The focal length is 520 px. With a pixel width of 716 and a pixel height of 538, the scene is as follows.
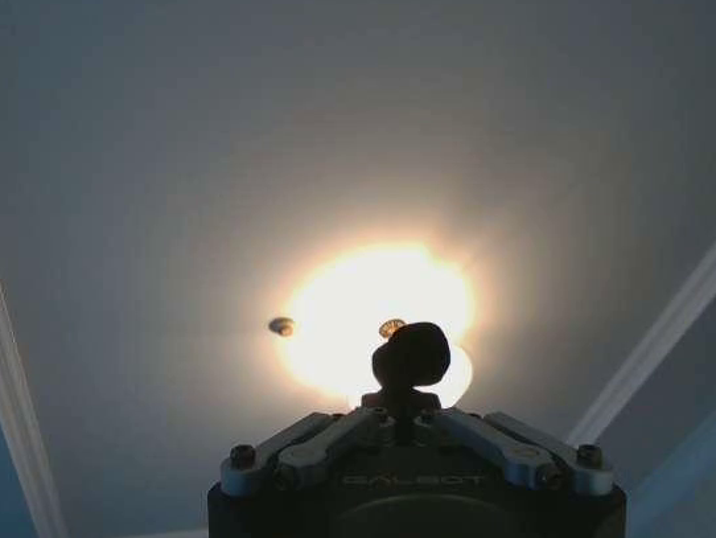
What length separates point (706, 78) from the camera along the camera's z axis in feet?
1.490

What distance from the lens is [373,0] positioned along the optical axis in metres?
0.398

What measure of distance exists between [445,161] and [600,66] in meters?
0.153

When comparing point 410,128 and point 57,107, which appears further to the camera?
point 410,128

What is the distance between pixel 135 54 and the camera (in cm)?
38.9

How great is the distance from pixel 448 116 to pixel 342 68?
10.2 centimetres

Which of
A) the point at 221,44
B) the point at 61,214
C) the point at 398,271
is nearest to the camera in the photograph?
the point at 221,44

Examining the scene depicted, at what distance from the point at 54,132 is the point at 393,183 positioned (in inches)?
11.01

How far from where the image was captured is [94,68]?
0.390m

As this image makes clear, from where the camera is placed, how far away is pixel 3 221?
1.435ft

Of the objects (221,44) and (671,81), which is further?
(671,81)

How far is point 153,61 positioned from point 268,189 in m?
0.134

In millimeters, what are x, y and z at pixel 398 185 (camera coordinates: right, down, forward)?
(38, -78, 486)

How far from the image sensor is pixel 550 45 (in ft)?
1.414

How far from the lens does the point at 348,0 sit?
0.395 meters

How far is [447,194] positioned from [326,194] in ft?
0.380

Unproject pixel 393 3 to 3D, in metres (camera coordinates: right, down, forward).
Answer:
(0.027, -0.203, 0.400)

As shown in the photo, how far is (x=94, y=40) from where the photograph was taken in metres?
0.381

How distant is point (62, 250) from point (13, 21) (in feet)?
0.605

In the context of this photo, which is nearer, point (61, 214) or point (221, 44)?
point (221, 44)

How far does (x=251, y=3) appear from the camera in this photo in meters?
0.386

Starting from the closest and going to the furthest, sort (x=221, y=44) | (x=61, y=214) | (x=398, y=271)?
(x=221, y=44) → (x=61, y=214) → (x=398, y=271)

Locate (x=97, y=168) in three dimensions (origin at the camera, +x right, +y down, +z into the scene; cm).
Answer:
(-21.3, -8.2, 42.9)
